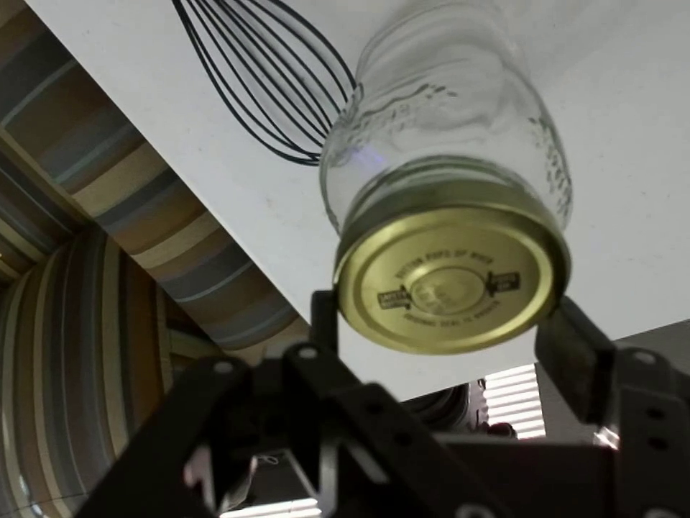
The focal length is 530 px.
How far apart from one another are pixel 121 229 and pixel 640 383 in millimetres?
433

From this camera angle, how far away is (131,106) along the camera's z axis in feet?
1.06

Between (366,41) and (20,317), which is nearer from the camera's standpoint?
(366,41)

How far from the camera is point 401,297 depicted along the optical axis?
6.09 inches

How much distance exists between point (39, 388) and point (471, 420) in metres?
0.59

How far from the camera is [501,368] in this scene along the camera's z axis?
0.43 m

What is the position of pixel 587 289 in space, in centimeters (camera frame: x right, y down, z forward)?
(16.7, 2.1, 36.2)

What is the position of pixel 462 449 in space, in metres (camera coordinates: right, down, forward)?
(0.021, 0.033, 0.092)

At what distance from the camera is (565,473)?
0.288 ft

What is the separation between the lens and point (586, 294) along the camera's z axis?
0.36 metres

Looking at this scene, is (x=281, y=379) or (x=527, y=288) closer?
(x=281, y=379)

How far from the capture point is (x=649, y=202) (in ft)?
1.04

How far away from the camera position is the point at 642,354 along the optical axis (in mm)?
123

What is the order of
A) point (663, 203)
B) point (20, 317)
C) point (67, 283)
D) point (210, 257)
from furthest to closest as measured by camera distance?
point (20, 317) → point (67, 283) → point (210, 257) → point (663, 203)

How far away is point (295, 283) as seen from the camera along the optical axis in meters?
0.39

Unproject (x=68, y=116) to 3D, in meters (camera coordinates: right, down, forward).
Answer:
(-0.208, -0.107, 0.399)

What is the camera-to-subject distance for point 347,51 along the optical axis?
0.29m

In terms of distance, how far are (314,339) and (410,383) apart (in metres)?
0.34

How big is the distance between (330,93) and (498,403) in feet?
2.50

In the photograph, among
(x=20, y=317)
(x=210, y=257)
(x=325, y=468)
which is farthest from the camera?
(x=20, y=317)

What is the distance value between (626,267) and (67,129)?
0.41 meters

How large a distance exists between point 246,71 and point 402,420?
255 mm

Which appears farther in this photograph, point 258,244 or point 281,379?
point 258,244
